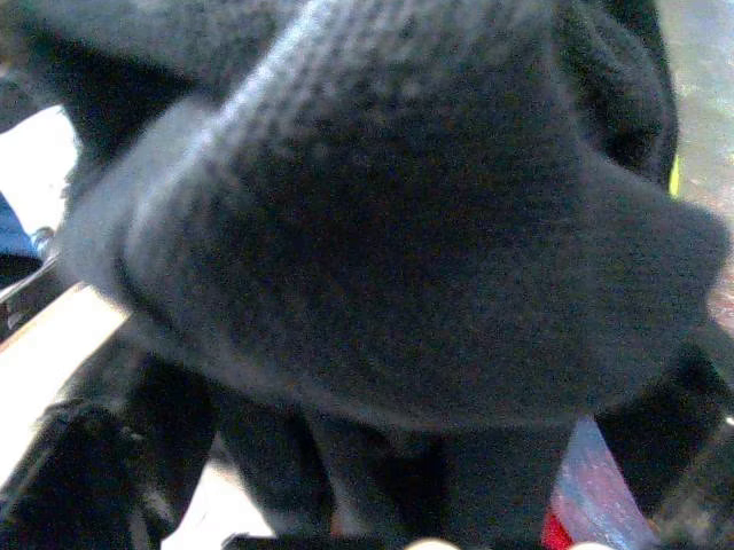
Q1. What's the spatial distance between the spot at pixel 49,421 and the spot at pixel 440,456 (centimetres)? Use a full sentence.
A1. In the real scene, the spot at pixel 49,421 and the spot at pixel 440,456 are separated by 5.6 centimetres, point to point.

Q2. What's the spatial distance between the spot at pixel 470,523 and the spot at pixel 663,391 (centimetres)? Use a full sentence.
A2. In the real scene, the spot at pixel 470,523 and the spot at pixel 663,391 are separated by 3.9 centimetres, point to point.

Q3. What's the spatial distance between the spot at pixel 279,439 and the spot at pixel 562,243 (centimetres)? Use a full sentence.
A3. In the real scene, the spot at pixel 279,439 and the spot at pixel 562,243 are separated by 5.9 centimetres, point to point.

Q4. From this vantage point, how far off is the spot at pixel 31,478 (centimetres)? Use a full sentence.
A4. The camera is separated from the spot at pixel 31,478 by 5.2 centimetres.

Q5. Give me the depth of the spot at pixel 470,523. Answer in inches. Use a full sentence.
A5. Relative to the camera, the spot at pixel 470,523 sits at a depth of 3.1 inches.

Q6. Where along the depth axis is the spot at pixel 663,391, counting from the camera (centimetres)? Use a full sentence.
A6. The z-distance from the camera to the spot at pixel 663,391 is 6.4 centimetres.

